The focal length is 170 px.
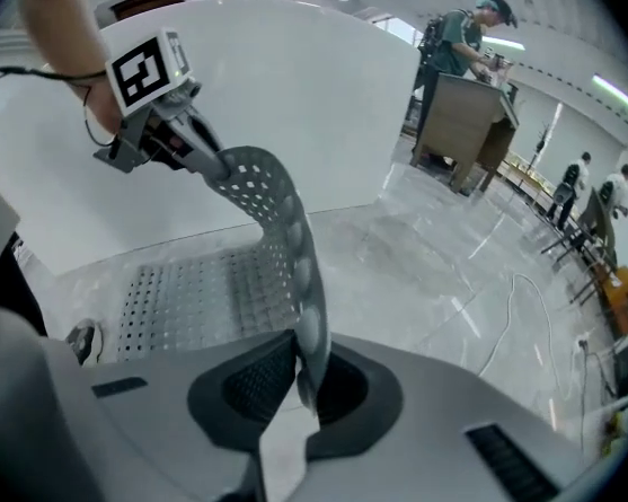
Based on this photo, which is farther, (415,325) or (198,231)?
(198,231)

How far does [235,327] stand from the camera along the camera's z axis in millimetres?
300

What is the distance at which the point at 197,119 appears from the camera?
167 millimetres

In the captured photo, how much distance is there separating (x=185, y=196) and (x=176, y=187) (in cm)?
3.4

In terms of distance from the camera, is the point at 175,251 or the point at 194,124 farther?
the point at 175,251

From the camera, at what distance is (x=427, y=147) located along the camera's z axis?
1065 mm

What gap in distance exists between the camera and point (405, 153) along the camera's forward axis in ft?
5.12

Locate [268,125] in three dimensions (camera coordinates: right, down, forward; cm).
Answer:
(-10.0, -29.2, 33.4)

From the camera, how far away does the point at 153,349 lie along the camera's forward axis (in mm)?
232

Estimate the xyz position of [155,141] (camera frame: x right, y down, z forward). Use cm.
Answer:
(-19.8, -13.9, 14.0)

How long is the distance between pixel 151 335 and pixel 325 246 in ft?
1.56

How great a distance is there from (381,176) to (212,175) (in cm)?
58.6

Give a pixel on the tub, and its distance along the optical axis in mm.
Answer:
(273, 89), 277 mm

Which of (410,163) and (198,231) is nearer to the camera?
(198,231)

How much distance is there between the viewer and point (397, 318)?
0.35 metres

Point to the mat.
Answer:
[284,223]

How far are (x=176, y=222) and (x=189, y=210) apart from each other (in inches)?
2.38

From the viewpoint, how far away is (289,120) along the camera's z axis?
0.34 metres

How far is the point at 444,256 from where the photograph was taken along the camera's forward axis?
1.706 feet
